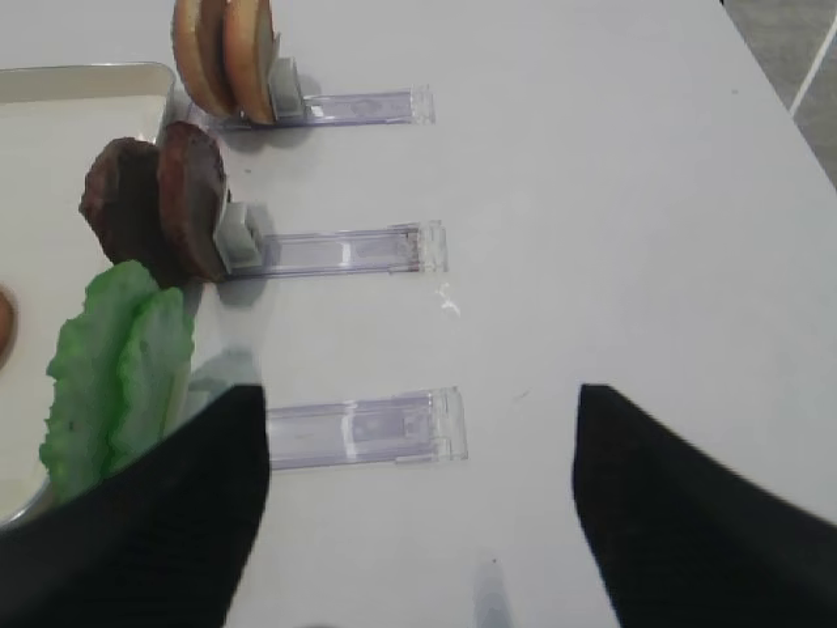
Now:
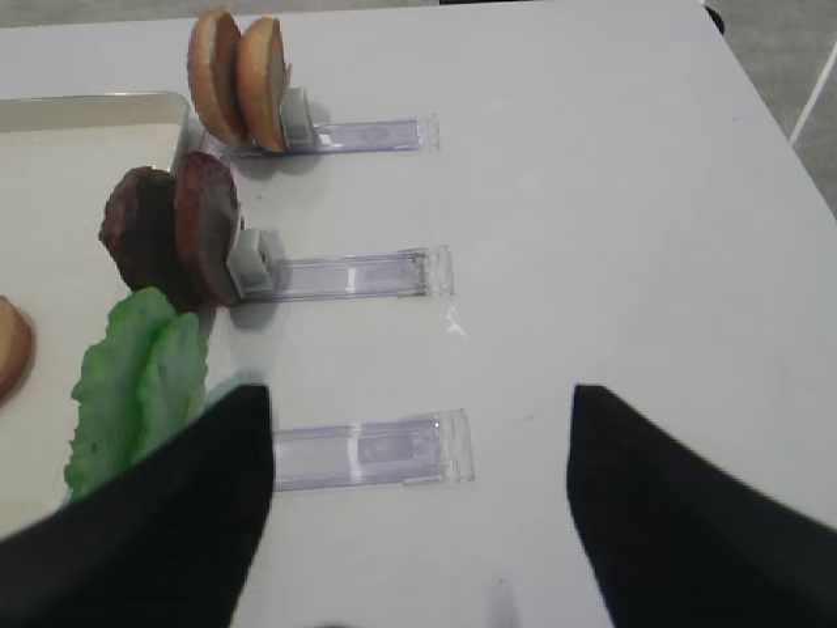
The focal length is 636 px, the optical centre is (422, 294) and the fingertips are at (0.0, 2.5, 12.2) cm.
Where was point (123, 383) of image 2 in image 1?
[102, 360]
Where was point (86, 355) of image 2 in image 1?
[63, 330]
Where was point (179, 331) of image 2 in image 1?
[162, 306]
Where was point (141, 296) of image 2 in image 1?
[122, 269]
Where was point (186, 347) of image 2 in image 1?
[170, 323]
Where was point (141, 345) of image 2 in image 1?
[122, 320]
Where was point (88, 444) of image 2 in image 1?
[64, 422]
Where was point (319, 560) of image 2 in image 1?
[312, 540]
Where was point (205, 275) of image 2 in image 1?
[191, 249]
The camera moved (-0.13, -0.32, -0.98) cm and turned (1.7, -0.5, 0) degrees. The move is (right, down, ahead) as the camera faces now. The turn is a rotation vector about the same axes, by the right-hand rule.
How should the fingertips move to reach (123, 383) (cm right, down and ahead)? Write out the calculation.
Same point in image 1: (102, 360)
Lens distortion: small
With the camera's turn undone = (102, 360) rotated by (-1.7, 0.5, 0) degrees = (108, 379)
Parallax in x = 108 - 123 = -15 px
Pixels from centre = 108 - 422 = -314 px
Depth = (focal length × move right - pixels from centre × move ahead) / parallax = (636 × (-0.13) - (-314) × (-0.98)) / (-15) = (-82.68 - 307.72) / (-15) = -390.4 / (-15) = 26.0 cm
Right of the camera ≈ -12.1 cm
Down from the camera ≈ 3.6 cm
Offset = (right, down, depth) - fingertips = (-12.1, 3.6, 26.0) - (0.0, 2.5, 12.2) = (-12.1, 1.1, 13.8) cm
Between the fingers? no
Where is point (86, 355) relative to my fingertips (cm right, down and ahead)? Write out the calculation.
Same point in image 1: (63, 330)
Lens distortion: small, but the shift is too small to rely on once the turn is undone
Depth by eye ≈ 24.4 cm
Right of the camera ≈ -12.7 cm
Down from the camera ≈ 2.3 cm
Offset = (right, down, depth) - fingertips = (-12.7, 2.3, 24.4) - (0.0, 2.5, 12.2) = (-12.7, -0.2, 12.2) cm
Between the fingers? no
